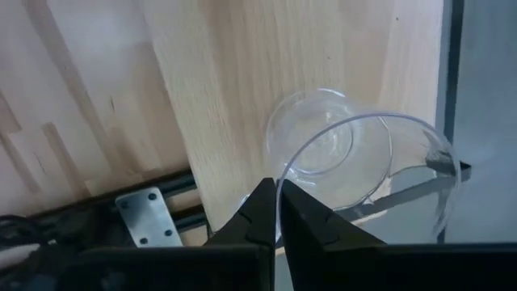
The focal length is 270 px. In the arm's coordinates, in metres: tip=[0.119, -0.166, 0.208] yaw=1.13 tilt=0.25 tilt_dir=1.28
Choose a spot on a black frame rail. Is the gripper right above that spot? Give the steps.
Black frame rail: pixel (191, 219)
Where the gripper would land: (245, 138)
Gap right in the picture ≈ -0.044 m
Gap up in the picture ≈ -0.143 m
Picture right, in the arm's axes = (cos(yaw), sin(yaw)) = (cos(1.13), sin(1.13)) = (0.427, 0.904)
Picture up, in the arm's axes = (-sin(yaw), cos(yaw)) = (-0.904, 0.427)
Move = gap right × picture right + gap up × picture up = -0.044 × (0.427, 0.904) + (-0.143) × (-0.904, 0.427) = (0.110, -0.101) m
New position = tip + move = (0.119, -0.166) + (0.110, -0.101) = (0.229, -0.267) m
Distance to move = √(0.110² + (-0.101)²) = 0.149 m
Lined up (within 0.02 m)? 0.149 ≥ 0.02, so no
